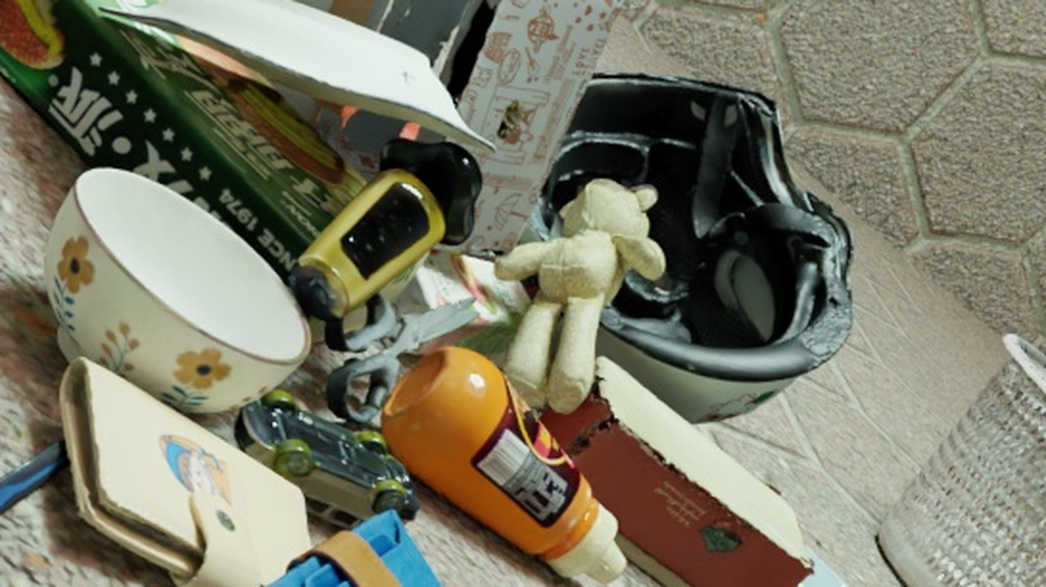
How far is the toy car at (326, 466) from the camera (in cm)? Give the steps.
Edges: (234, 423), (419, 507)
Actual size ≈ 8.7 cm
Size in the image = √((419 - 234)² + (507 - 423)²) = 203 px
Focal length ≈ 1760 px
Depth = focal length × actual size / size in the image = 1760 × 8.7 / 203 = 75.4 cm
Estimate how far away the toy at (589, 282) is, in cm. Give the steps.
Edges: (648, 185), (517, 394)
Actual size ≈ 14.0 cm
Size in the image = √((648 - 517)² + (394 - 185)²) = 247 px
Depth = focal length × actual size / size in the image = 1760 × 14.0 / 247 = 99.8 cm
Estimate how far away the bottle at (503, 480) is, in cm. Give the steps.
Edges: (426, 354), (609, 582)
Actual size ≈ 14.6 cm
Size in the image = √((609 - 426)² + (582 - 354)²) = 292 px
Depth = focal length × actual size / size in the image = 1760 × 14.6 / 292 = 88.0 cm
